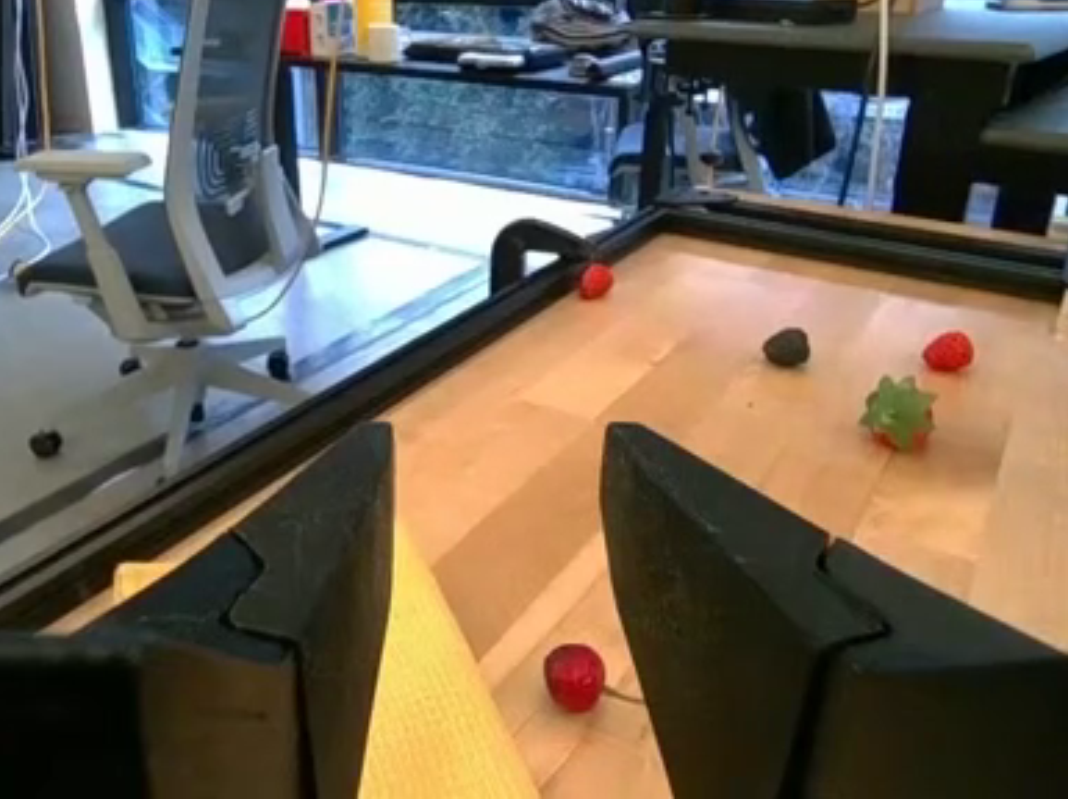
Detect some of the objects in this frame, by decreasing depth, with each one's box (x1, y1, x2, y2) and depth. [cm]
- cardboard box: [311, 0, 358, 58], 240.5 cm
- black standing desk: [275, 55, 644, 161], 203.6 cm
- red strawberry: [924, 330, 974, 372], 54.5 cm
- green strawberry toy: [860, 377, 935, 452], 46.5 cm
- red cherry: [544, 644, 605, 713], 31.2 cm
- yellow cloth: [114, 527, 538, 799], 28.7 cm

